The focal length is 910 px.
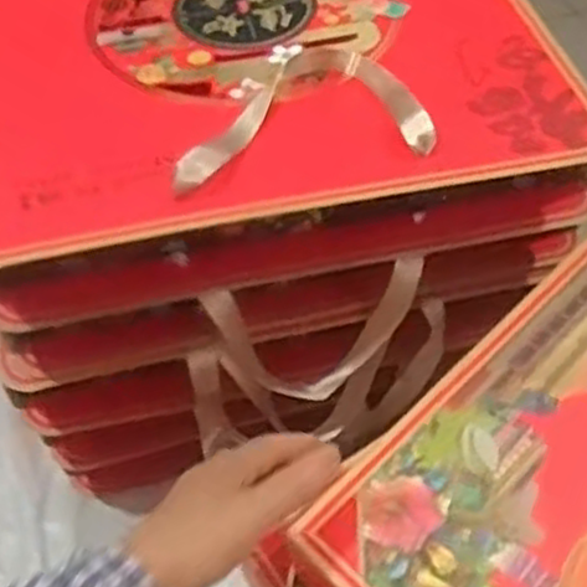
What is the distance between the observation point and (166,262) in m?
0.61

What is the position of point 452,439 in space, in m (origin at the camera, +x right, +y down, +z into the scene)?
(0.094, 0.086, 0.539)

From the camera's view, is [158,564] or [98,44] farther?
[98,44]

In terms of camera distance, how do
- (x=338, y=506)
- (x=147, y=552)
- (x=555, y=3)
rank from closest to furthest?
(x=147, y=552)
(x=338, y=506)
(x=555, y=3)

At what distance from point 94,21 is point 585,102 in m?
0.37

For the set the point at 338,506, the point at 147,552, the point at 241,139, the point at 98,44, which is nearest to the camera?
the point at 147,552

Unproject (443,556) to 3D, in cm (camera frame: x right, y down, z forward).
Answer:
(8.2, 14.2, 50.0)

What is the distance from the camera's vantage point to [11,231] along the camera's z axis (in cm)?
55.6

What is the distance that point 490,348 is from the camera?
0.57 metres

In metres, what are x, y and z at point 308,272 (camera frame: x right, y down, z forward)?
(0.010, -0.015, 0.631)

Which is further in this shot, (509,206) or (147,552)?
(509,206)

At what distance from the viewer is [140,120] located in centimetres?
62.2

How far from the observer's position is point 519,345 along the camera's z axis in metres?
0.57

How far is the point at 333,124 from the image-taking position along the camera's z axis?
2.016 ft

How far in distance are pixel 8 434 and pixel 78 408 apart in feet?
0.42

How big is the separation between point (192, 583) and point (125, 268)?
0.23m

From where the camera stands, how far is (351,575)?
49.7 cm

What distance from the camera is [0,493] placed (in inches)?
30.27

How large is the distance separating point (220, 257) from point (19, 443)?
290 mm

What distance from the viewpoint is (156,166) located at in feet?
1.94

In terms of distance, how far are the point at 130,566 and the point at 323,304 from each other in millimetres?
265

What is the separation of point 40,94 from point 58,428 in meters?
0.25

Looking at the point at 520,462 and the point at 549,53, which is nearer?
the point at 520,462
